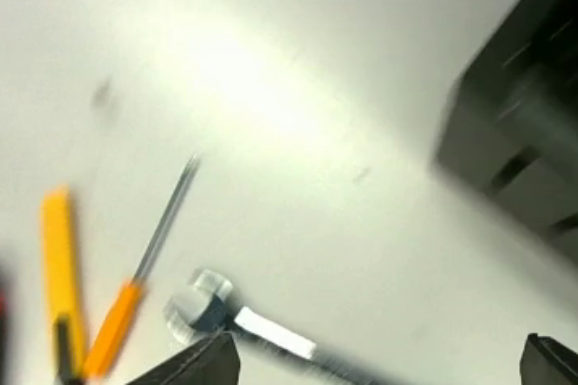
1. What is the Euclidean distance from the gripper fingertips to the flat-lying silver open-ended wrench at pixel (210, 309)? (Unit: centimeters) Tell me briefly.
I estimate 19.3 cm.
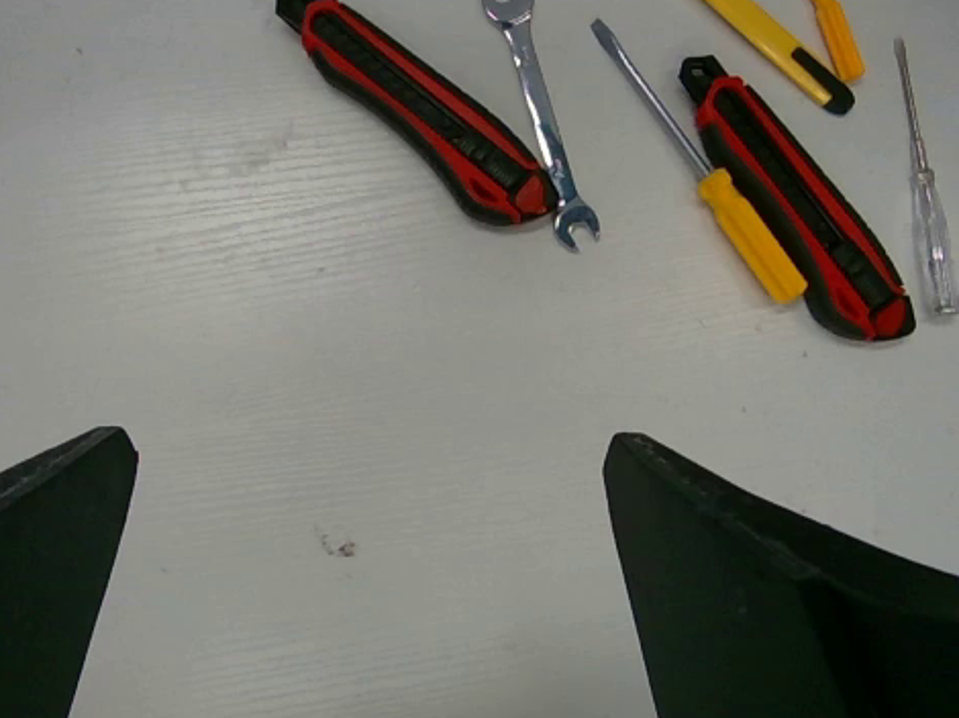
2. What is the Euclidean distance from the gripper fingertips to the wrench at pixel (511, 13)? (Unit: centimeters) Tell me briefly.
I estimate 29.8 cm.
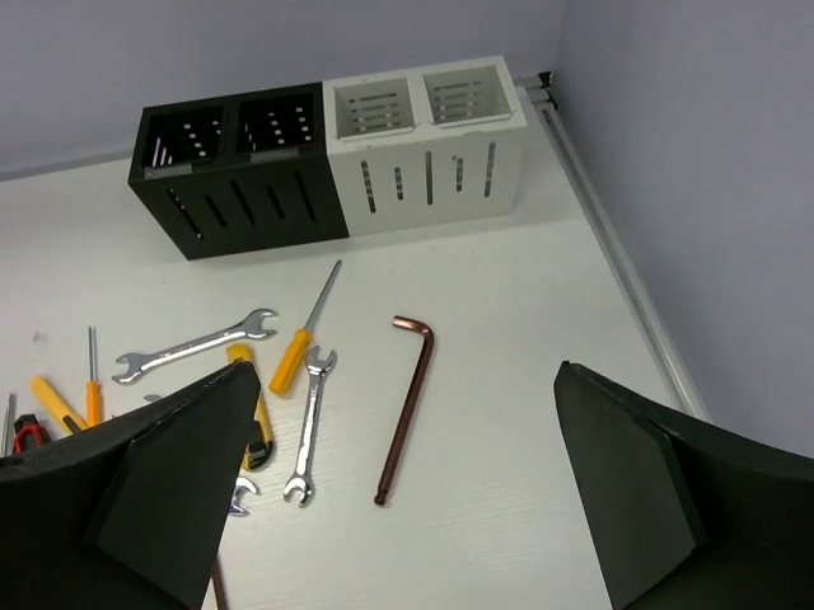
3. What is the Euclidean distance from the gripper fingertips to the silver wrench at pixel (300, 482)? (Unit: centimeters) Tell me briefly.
I estimate 32.8 cm.
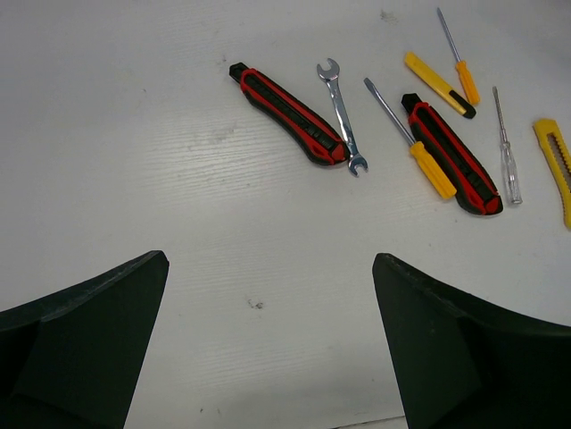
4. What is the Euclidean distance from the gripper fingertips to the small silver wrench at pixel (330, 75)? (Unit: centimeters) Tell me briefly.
I estimate 30.3 cm.
